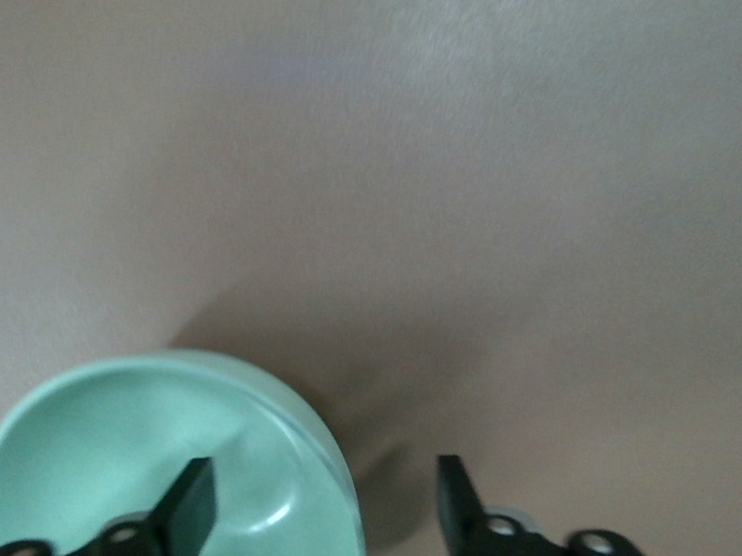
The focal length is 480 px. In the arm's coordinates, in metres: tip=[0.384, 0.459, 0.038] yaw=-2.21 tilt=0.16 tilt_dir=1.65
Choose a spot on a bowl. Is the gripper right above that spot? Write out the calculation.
Bowl: pixel (145, 479)
Where the gripper would land: (331, 456)
Offset right in the picture: about -0.075 m
Offset up in the picture: about -0.017 m
Picture right, in the arm's axes = (cos(yaw), sin(yaw)) = (cos(-2.21), sin(-2.21)) = (-0.597, -0.803)
Picture up, in the arm's axes = (-sin(yaw), cos(yaw)) = (0.803, -0.597)
Move = offset right * picture right + offset up * picture up = -0.075 * (-0.597, -0.803) + (-0.017) * (0.803, -0.597) = (0.031, 0.070) m
New position = tip + move = (0.384, 0.459) + (0.031, 0.070) = (0.415, 0.529) m
Distance to move = sqrt(0.031^2 + 0.070^2) = 0.077 m
Lined up (within 0.02 m)? 0.077 >= 0.02, so no
